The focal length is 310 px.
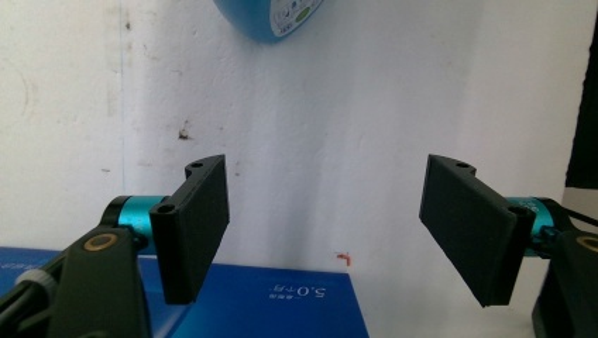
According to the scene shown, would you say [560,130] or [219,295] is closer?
[219,295]

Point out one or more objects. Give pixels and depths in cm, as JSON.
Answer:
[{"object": "blue box", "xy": [282, 302], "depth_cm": 17.0}]

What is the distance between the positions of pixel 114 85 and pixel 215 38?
72 millimetres

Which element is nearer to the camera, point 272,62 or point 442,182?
point 442,182

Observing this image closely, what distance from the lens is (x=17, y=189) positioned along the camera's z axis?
205 mm

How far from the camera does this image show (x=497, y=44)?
0.637 ft

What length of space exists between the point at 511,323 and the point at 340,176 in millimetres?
164

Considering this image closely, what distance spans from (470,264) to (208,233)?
7.2 cm

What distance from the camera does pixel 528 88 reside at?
198mm

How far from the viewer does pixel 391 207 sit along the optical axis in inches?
8.16

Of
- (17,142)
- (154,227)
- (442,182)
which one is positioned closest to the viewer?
(154,227)

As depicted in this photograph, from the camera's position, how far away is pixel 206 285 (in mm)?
187

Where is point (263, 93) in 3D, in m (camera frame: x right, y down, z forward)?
(-0.023, -0.049, 0.197)

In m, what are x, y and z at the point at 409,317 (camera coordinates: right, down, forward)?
(0.079, 0.106, 0.217)

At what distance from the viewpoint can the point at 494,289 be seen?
73mm

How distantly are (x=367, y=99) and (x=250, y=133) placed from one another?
0.08 metres

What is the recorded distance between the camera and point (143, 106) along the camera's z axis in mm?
198

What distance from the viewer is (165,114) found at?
0.653 ft
